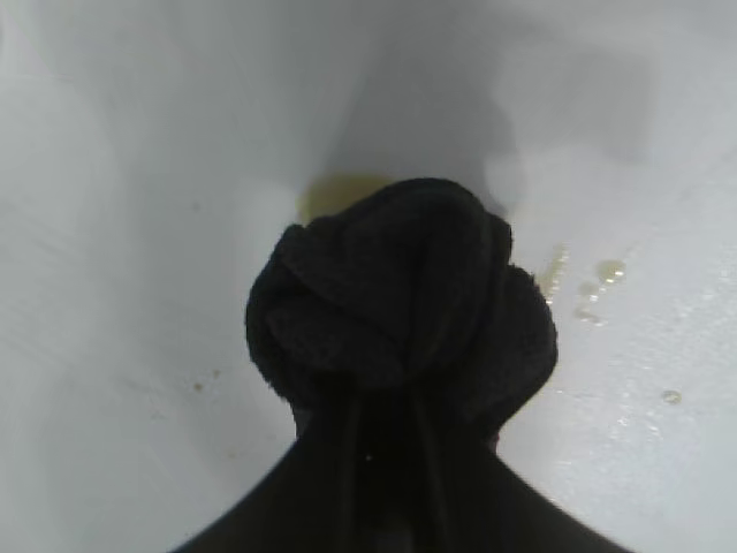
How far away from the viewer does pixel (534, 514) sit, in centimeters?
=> 7.0 centimeters
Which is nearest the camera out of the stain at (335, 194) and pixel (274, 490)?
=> pixel (274, 490)
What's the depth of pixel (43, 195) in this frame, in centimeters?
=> 22.5 centimeters
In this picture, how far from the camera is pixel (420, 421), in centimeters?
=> 9.5 centimeters
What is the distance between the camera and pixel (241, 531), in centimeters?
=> 6.7 centimeters
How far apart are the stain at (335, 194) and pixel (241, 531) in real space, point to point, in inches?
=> 5.4 inches
